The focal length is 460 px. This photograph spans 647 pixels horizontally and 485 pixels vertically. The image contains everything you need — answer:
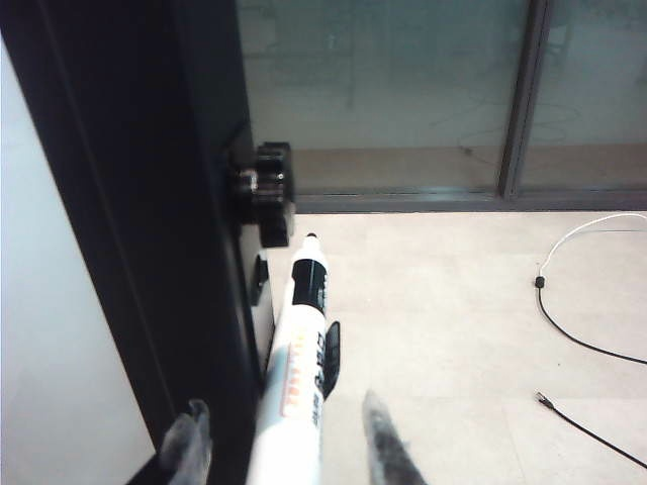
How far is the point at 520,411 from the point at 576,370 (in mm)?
217

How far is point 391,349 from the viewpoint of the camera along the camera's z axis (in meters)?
1.23

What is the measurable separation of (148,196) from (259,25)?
1597 millimetres

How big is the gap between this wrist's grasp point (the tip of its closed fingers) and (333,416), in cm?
103.5

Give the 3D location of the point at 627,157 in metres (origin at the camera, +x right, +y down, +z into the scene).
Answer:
(1.098, -0.310, 1.702)

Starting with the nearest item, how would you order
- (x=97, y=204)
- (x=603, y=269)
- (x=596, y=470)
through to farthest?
1. (x=97, y=204)
2. (x=596, y=470)
3. (x=603, y=269)

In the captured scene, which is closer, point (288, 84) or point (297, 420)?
point (297, 420)

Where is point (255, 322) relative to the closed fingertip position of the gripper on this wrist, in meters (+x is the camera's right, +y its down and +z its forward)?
(-0.009, -0.018, 0.012)

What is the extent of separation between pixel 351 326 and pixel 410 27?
3.204ft

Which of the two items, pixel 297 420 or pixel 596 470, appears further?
pixel 596 470

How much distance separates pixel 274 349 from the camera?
12.1 centimetres

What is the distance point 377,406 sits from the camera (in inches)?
42.57

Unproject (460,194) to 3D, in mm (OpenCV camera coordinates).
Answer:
(518, -184, 1817)

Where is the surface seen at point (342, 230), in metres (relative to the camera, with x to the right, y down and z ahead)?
(0.048, -0.038, 1.726)

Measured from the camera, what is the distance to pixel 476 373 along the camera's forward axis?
115.9 centimetres

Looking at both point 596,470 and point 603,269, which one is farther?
point 603,269

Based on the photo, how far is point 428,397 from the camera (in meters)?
1.10

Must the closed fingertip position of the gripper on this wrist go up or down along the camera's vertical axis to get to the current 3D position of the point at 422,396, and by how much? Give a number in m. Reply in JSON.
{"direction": "down", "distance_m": 0.336}

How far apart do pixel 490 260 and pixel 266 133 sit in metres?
0.92

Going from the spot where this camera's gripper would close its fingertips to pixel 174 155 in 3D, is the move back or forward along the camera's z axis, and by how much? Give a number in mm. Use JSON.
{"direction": "back", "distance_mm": 20}

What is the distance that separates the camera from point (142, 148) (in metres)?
0.07

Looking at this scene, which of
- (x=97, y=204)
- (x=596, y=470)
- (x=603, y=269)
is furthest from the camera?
(x=603, y=269)

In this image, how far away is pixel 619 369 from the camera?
1153 millimetres

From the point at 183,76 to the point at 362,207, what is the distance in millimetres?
1759

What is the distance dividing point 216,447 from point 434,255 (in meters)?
1.52

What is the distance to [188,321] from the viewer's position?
9.6 centimetres

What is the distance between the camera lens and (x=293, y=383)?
11.0cm
